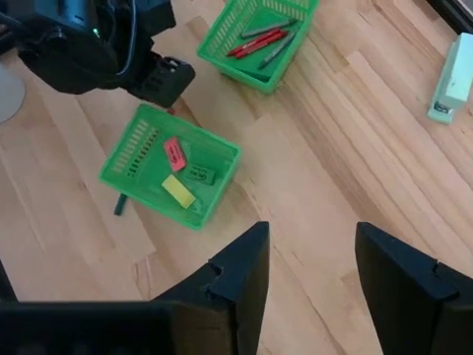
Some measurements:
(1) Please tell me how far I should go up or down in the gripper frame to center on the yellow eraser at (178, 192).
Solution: down by 114 millimeters
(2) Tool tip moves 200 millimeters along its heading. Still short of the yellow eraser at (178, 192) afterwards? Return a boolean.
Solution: true
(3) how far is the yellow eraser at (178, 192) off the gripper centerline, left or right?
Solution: left by 155 millimeters
